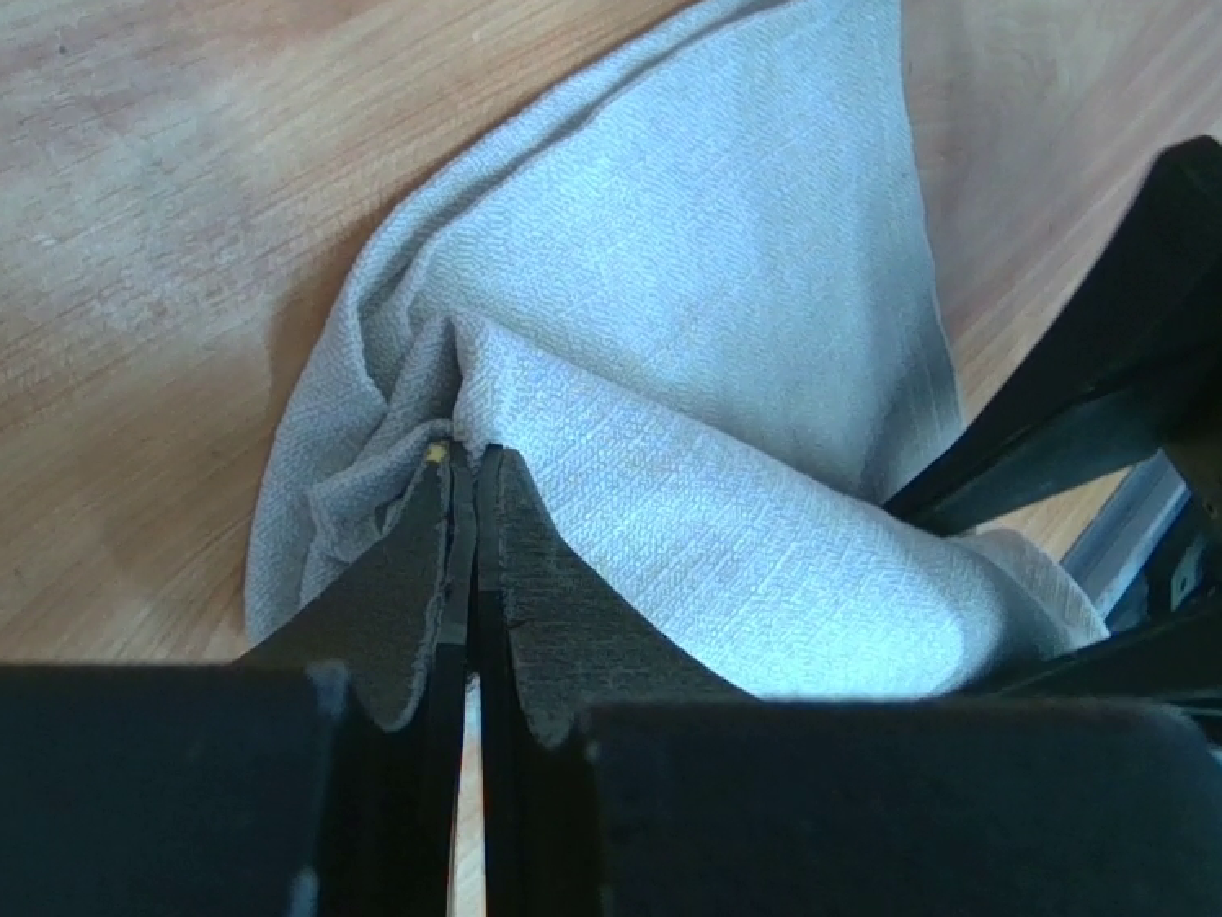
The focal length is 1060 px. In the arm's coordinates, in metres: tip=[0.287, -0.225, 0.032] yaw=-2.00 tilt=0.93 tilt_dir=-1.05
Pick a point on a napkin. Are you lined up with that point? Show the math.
Napkin: at (695, 333)
Going straight down, the gripper lands at: (381, 440)
Error right in the picture ≈ 0.073 m
Error up in the picture ≈ 0.010 m
Picture right, in the arm's axes = (cos(yaw), sin(yaw)) = (cos(-2.00), sin(-2.00)) = (-0.416, -0.909)
Picture up, in the arm's axes = (-sin(yaw), cos(yaw)) = (0.909, -0.416)
Move = error right × picture right + error up × picture up = 0.073 × (-0.416, -0.909) + 0.010 × (0.909, -0.416) = (-0.021, -0.071) m
Target = tip + move = (0.287, -0.225) + (-0.021, -0.071) = (0.266, -0.296) m
Length of the move = √((-0.021)² + (-0.071)²) = 0.074 m
Lined up (within 0.02 m)? 0.074 ≥ 0.02, so no
